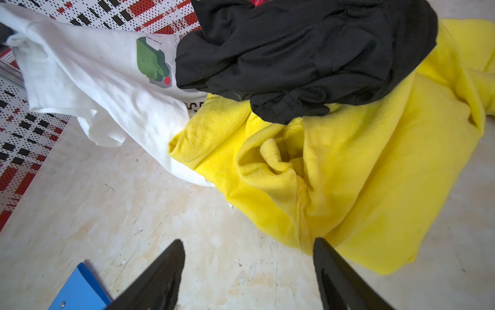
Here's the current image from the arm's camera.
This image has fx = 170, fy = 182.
To tow the cloth at (81, 66) toward the nearer side edge of the picture, do you pull it right? Return JSON.
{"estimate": "no"}
Is the bright yellow garment at (351, 176) closest to the left or right edge of the photo? Return JSON.
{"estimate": "right"}
